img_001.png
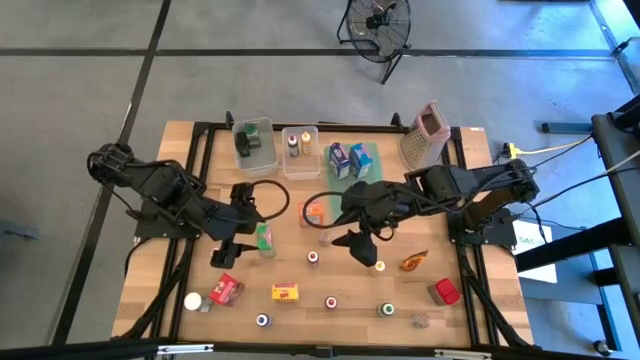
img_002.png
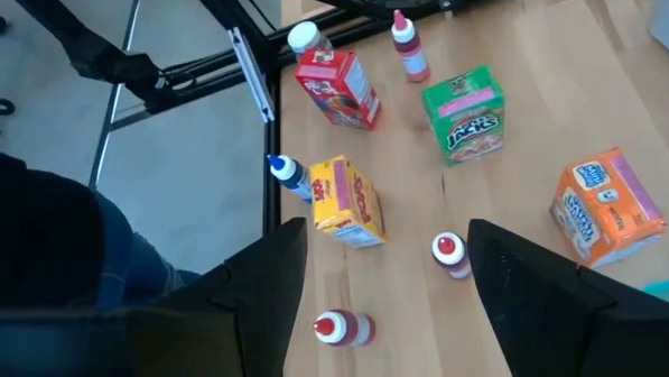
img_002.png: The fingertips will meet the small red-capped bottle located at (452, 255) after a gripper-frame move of 7.5 cm to the right, 12.8 cm down and 18.5 cm forward.
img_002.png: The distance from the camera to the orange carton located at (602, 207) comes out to 27.5 cm.
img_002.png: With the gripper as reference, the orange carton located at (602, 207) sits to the right.
